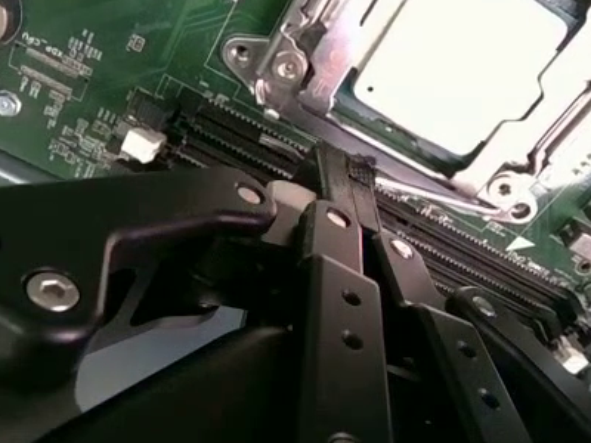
By my estimate, the spot at 136,129 is 150 mm from the camera.
In camera coordinates, the flat square silver-grey cpu at 469,45 has a depth of 142 mm.
The green circuit board at 117,9 has a depth from the camera of 150 mm.
From the camera's viewpoint, the closer of the spot at 86,30 and the spot at 271,369 is the spot at 271,369.
The spot at 442,160 appears at a camera distance of 164 mm.
The z-distance from the camera to the spot at 438,73 is 146 mm.
The distance from the camera to the spot at 390,112 comes out to 152 mm.
In this image, the depth of the spot at 120,307 is roughly 93 mm.
